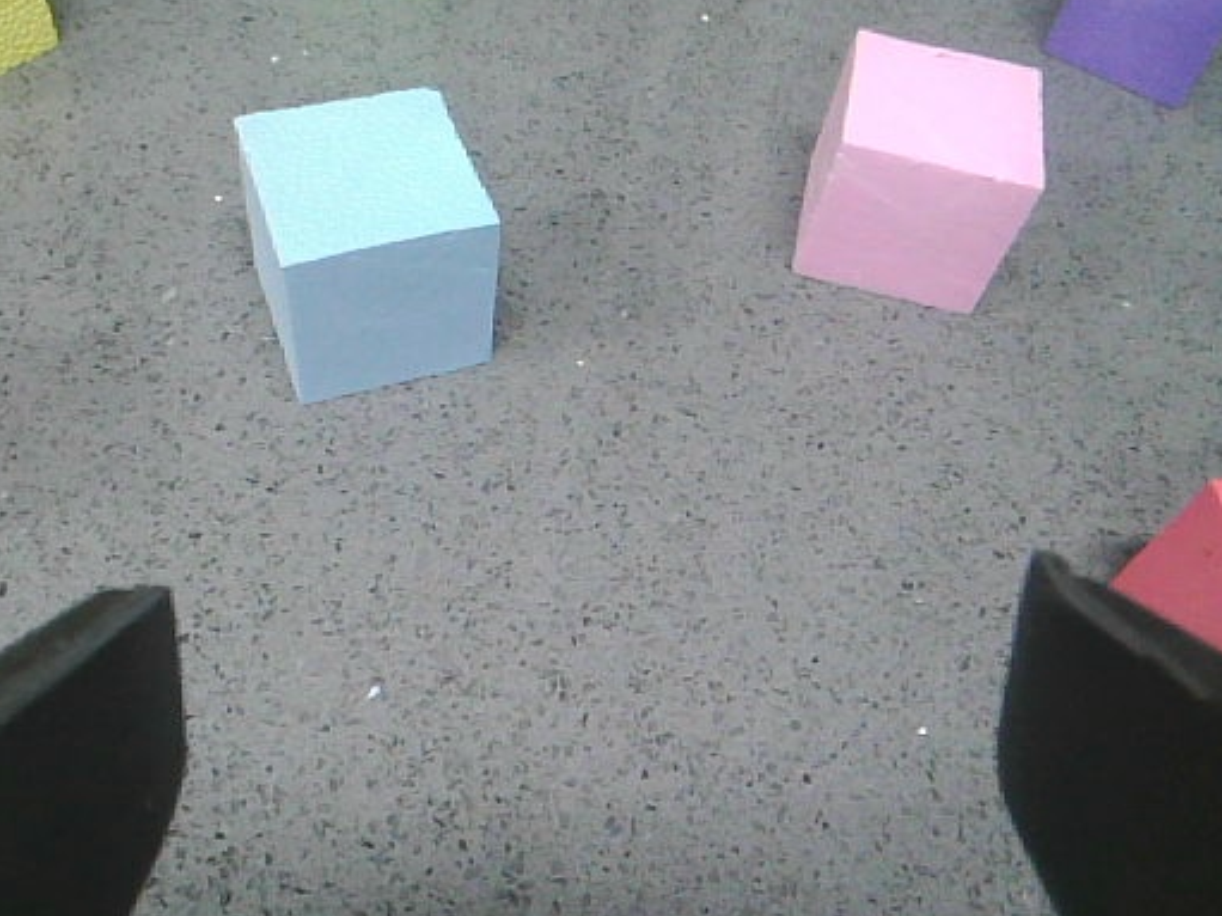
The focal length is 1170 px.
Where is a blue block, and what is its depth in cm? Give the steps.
Pixel: (376, 226)
Edge pixels: (355, 98), (398, 382)
Span in the image = √((398 - 355)² + (382 - 98)²) = 287 px
True span ≈ 8.3 cm
Distance from the camera = focal length × true span / span in the image = 1170 × 8.3 / 287 = 33.8 cm
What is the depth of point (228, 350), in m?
0.354
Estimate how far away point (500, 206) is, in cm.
40.5
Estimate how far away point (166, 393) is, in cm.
34.2
